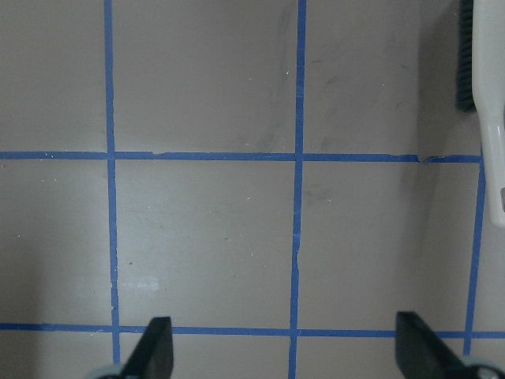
Prompt: How far does the arm still need to advance before the fingertips are even with the beige brush near 493,118? In metres, please. No need to be exact.
Response: 0.27 meters.

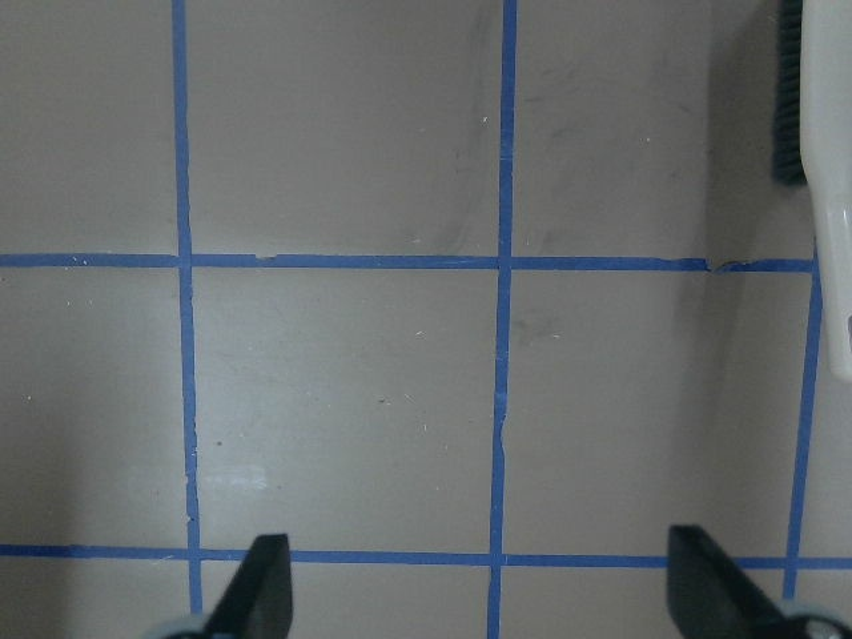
Prompt: How far does the arm still need to advance before the fingertips are even with the beige brush near 826,173? In metres, please. No need to be exact.
Response: 0.26 meters.

